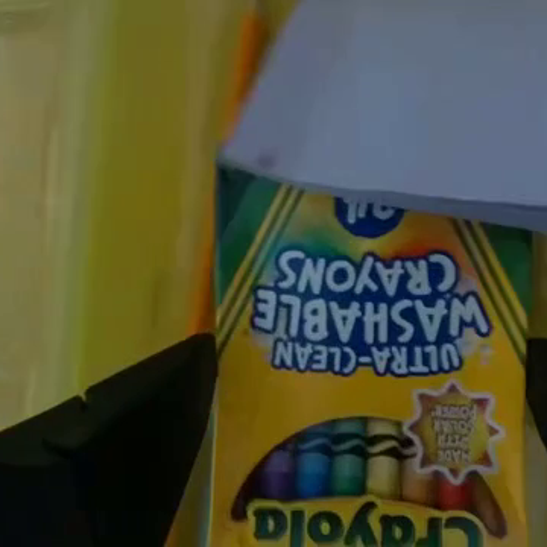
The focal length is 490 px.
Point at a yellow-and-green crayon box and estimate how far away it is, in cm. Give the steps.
Location: (368, 379)
Endpoints: (219, 366), (523, 366)
Size in pixels = 523 − 219 = 304 px
Actual size ≈ 6.5 cm
Distance = focal length × actual size / size in pixels = 490 × 6.5 / 304 = 10.5 cm
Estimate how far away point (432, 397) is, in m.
0.11
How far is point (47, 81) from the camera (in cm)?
16.8
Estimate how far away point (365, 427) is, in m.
0.10
